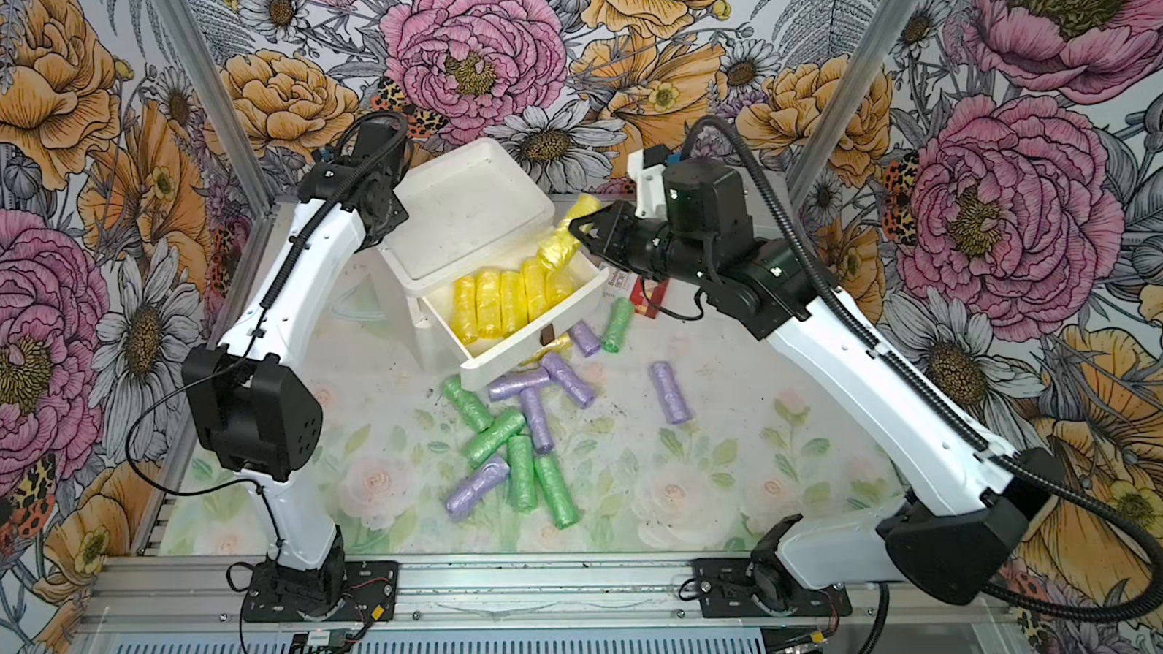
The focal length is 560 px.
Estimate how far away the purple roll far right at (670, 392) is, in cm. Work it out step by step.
Actual size ≈ 10.8 cm
Endpoints: (658, 361), (683, 424)
Size in pixels = √((683 - 658)² + (424 - 361)²) = 68 px
Depth = focal length × actual size / size in pixels = 560 × 10.8 / 68 = 88.9 cm
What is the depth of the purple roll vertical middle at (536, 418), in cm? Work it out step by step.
Actual size ≈ 10.9 cm
Endpoints: (526, 386), (547, 451)
Size in pixels = √((547 - 526)² + (451 - 386)²) = 68 px
Depth = focal length × actual size / size in pixels = 560 × 10.9 / 68 = 89.8 cm
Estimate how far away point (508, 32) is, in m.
0.98
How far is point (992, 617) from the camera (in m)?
0.74
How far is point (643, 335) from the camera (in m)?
1.01
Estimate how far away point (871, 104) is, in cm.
101.7
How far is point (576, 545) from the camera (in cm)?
79.8
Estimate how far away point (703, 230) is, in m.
0.52
